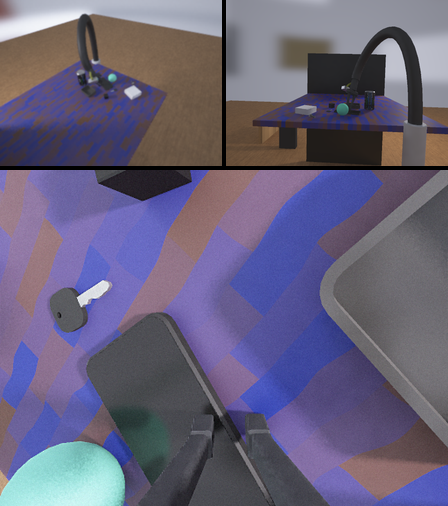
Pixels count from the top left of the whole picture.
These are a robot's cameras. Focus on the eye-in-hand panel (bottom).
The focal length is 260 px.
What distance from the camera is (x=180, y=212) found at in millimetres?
123

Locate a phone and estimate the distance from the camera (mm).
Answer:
(164, 407), 143 mm

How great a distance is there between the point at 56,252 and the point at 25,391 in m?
0.12

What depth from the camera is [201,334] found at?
0.13 m

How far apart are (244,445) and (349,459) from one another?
0.166 ft

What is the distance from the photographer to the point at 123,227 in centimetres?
13.7

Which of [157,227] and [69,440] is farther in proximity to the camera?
[69,440]

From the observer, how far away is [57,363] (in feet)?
0.60

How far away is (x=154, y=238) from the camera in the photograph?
0.432 ft

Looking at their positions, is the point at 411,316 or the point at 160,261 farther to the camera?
the point at 160,261

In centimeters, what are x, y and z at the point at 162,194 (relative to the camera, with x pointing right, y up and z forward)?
(-3.0, 7.0, 12.5)

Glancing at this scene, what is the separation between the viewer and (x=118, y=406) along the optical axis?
15.7 centimetres

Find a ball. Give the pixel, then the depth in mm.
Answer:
(67, 478), 136 mm

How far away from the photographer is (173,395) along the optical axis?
0.14 meters

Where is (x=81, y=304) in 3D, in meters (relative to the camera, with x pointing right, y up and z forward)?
(-0.088, 0.021, 0.157)

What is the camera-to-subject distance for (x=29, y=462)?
14.7 cm

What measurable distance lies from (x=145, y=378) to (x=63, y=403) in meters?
0.09

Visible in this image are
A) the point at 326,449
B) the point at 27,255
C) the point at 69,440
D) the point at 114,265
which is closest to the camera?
the point at 326,449

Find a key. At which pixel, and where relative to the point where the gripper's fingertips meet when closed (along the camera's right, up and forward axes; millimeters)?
(74, 306), offset (-96, 65, 27)

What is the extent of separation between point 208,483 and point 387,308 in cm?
12.5
